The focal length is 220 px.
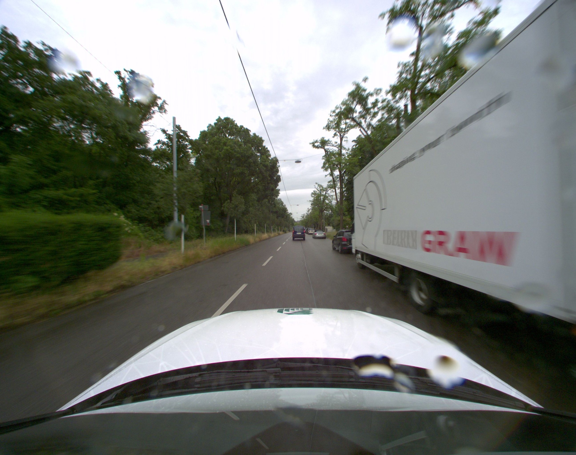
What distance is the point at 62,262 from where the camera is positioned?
4643mm

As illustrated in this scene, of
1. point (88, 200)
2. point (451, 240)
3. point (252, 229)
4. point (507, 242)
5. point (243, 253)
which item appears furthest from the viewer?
point (252, 229)

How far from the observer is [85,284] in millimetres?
5114

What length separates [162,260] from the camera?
9.05m

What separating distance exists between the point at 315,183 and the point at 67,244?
4959 cm

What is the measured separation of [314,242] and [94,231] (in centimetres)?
1843

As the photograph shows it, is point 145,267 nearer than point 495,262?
No

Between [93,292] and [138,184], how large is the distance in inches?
655

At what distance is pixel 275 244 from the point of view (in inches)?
794

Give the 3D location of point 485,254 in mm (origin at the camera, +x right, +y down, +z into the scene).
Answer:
(2092, 300, 2327)

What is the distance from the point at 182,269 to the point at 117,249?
10.4 feet

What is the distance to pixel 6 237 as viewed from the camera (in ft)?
12.5

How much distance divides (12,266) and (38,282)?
455 mm

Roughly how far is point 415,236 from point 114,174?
2054cm

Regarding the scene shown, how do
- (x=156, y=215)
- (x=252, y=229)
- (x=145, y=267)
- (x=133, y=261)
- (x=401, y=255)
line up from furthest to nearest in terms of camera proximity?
(x=252, y=229), (x=156, y=215), (x=133, y=261), (x=145, y=267), (x=401, y=255)

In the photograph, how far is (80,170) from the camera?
13057 mm

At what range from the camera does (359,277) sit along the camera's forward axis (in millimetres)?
6593

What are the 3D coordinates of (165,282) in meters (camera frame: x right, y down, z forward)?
(-3.95, 1.74, 6.71)

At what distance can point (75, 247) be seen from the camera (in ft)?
16.1

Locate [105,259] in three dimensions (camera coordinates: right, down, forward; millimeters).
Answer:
(-4839, 846, 5575)

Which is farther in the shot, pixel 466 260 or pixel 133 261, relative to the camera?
pixel 133 261

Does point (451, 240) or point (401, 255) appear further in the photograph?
point (401, 255)

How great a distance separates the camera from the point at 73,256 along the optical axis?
15.9 ft
